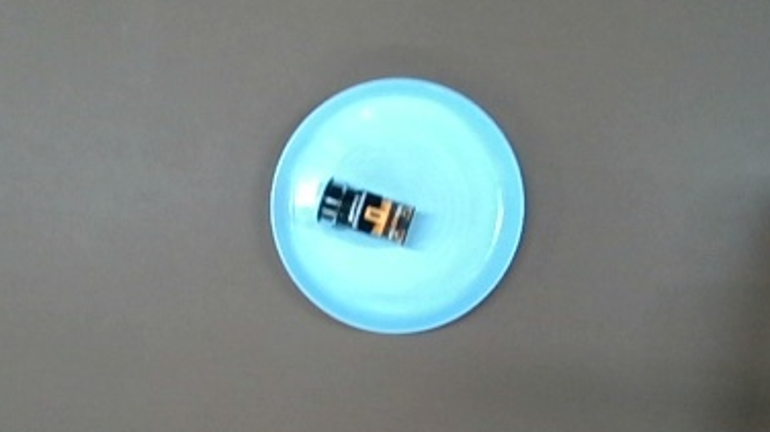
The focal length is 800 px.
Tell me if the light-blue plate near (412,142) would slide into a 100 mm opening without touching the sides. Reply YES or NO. NO
